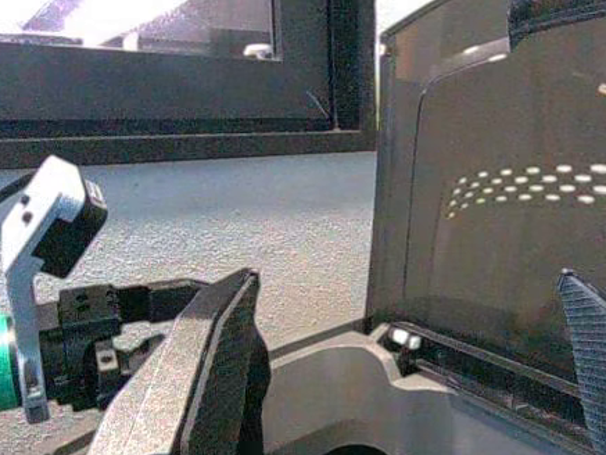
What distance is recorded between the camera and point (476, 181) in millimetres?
377

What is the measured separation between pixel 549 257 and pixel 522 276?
0.026m

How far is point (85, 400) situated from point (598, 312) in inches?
9.92

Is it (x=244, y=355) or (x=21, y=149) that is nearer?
(x=244, y=355)

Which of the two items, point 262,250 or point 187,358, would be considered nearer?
point 187,358

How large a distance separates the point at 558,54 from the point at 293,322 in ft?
1.277

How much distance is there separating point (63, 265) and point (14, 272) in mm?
19

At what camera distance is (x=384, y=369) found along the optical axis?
422 millimetres

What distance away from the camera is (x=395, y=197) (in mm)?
444

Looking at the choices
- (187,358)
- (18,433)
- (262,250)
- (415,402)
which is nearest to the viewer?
(187,358)

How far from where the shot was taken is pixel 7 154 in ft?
1.442

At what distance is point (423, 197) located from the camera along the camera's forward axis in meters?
0.420

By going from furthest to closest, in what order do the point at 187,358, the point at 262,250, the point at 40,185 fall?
the point at 262,250 > the point at 40,185 > the point at 187,358

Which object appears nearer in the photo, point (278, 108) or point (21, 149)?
point (21, 149)

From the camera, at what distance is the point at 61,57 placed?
1.584 feet

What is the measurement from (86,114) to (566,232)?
1.319 feet

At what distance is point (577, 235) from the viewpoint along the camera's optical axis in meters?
0.319

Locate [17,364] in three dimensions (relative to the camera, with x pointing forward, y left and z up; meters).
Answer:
(0.265, 0.130, -0.062)

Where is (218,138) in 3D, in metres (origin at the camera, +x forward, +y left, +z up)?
(0.543, 0.081, 0.087)

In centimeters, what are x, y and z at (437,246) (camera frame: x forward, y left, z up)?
(41.4, -10.2, -1.4)

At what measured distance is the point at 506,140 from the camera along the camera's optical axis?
0.353 metres

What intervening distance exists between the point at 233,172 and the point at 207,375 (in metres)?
0.491

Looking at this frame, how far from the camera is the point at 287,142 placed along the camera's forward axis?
0.588 metres
